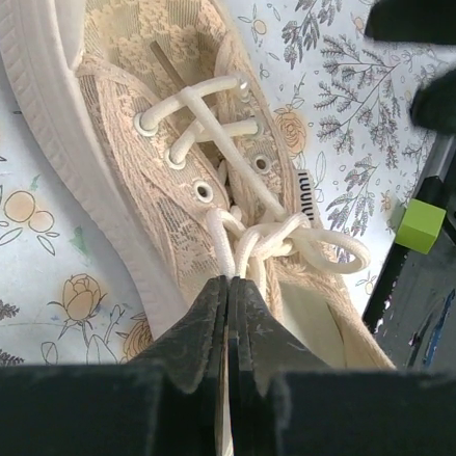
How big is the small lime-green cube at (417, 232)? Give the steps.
True size ≈ 3.3 cm
Opposite edges: (411, 248), (429, 205)
Size in the image = √((429 - 411)² + (248 - 205)²) = 47 px
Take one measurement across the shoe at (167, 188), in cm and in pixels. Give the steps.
True size ≈ 8.1 cm
Opposite edges: (101, 228), (273, 127)
Size in the image = √((273 - 101)² + (228 - 127)²) = 199 px
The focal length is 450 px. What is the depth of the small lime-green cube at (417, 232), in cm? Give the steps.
Distance from the camera = focal length × true size / size in the image = 450 × 3.3 / 47 = 31.6 cm
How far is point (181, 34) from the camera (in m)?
0.183
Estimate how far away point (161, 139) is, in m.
0.158
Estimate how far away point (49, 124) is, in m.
0.160
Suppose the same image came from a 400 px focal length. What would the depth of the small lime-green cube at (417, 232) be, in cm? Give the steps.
Distance from the camera = focal length × true size / size in the image = 400 × 3.3 / 47 = 28.1 cm
